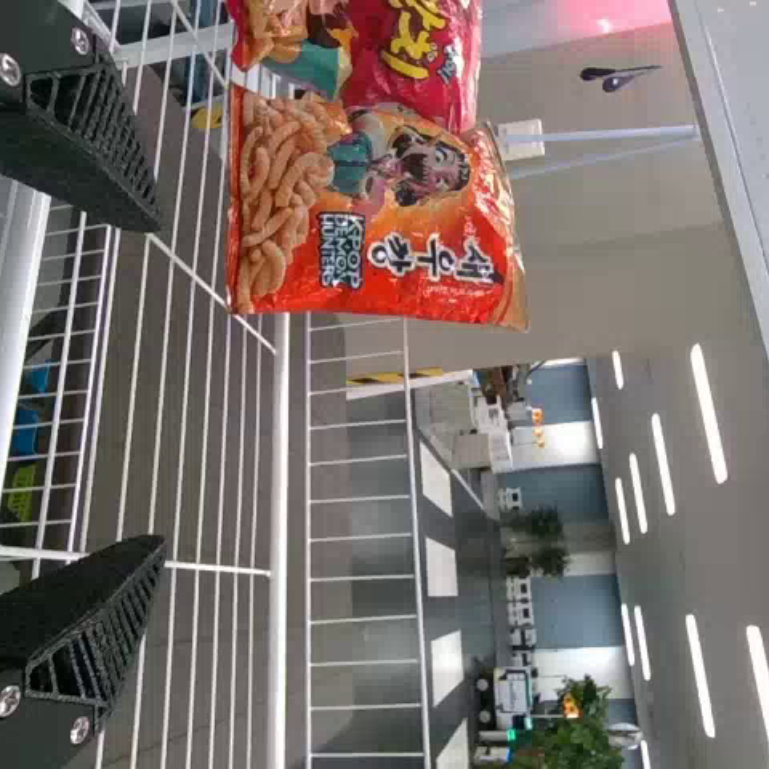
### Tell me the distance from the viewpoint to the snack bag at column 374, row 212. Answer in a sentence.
The depth is 44 cm.

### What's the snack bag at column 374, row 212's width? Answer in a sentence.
I'd say 14 cm.

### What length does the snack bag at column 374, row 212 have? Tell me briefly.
20 cm, roughly.

